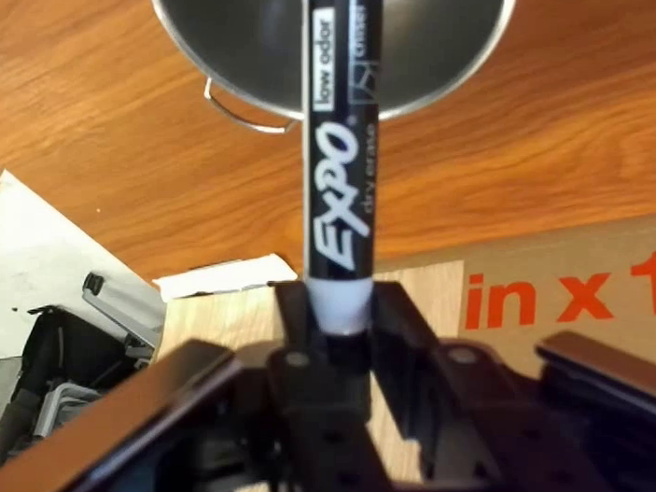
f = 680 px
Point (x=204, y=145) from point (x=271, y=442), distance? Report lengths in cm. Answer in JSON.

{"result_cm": 25.3}

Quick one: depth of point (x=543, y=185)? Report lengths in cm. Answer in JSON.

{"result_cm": 32.6}

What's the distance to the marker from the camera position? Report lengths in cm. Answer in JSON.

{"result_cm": 14.6}

